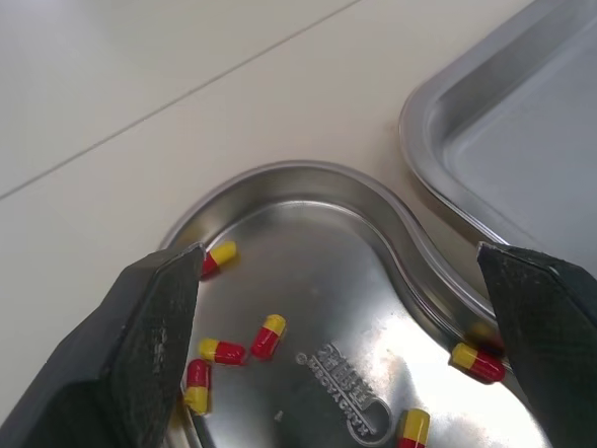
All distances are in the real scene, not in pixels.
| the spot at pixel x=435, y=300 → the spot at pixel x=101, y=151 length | 19.8 centimeters |
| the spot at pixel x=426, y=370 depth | 14.2 centimeters |
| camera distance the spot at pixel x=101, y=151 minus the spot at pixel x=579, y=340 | 16.7 centimeters |
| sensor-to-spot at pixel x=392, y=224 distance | 16.2 centimeters |
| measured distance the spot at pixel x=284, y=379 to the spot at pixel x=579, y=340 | 10.7 centimeters |
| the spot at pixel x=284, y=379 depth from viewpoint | 15.0 centimeters |
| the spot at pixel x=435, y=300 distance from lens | 14.8 centimeters |
